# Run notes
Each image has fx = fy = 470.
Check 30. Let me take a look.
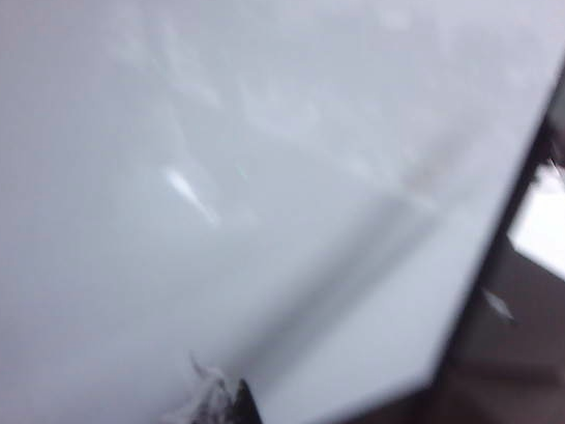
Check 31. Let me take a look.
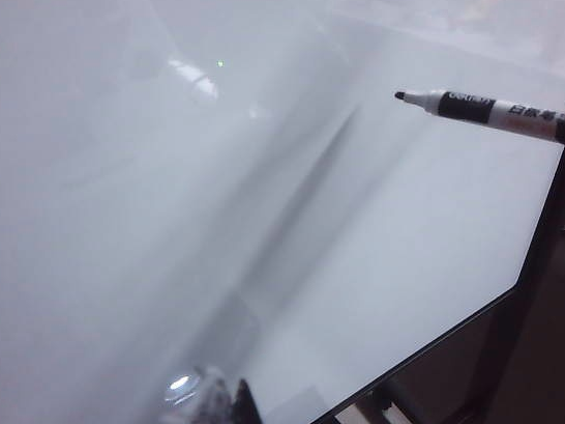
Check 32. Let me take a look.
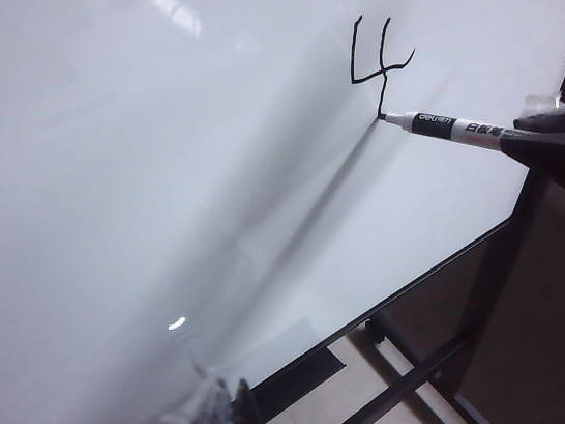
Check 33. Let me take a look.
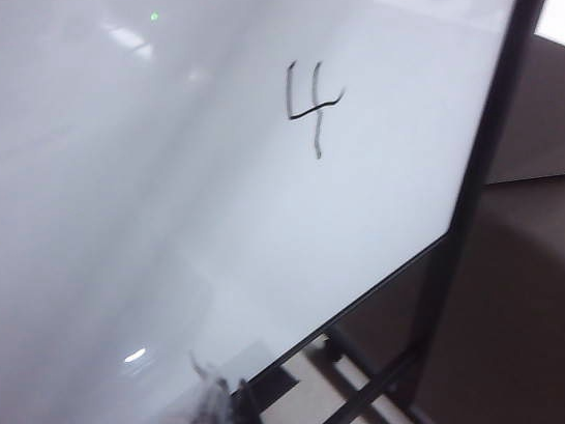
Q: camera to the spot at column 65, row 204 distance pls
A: 0.268 m
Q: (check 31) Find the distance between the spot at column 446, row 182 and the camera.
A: 0.423 m
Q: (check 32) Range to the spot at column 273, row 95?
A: 0.283 m
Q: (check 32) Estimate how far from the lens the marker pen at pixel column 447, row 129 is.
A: 0.309 m
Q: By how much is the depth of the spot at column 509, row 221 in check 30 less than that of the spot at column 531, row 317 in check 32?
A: 0.599 m
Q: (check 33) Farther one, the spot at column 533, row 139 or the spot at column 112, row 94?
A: the spot at column 533, row 139
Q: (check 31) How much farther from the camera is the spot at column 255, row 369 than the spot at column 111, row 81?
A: 0.190 m
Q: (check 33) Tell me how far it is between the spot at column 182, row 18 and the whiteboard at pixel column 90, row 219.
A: 0.129 m
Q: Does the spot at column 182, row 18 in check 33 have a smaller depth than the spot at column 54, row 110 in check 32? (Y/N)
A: N
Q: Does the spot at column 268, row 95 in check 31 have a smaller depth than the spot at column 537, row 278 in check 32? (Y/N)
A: Y
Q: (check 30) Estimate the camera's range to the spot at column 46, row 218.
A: 0.339 m
